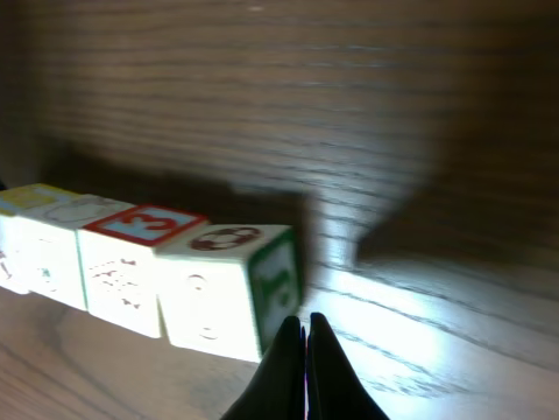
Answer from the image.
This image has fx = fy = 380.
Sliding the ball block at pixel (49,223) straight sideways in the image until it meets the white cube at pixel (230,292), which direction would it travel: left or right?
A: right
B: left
A: right
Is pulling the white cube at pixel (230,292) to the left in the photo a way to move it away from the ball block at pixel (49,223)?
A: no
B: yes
A: no
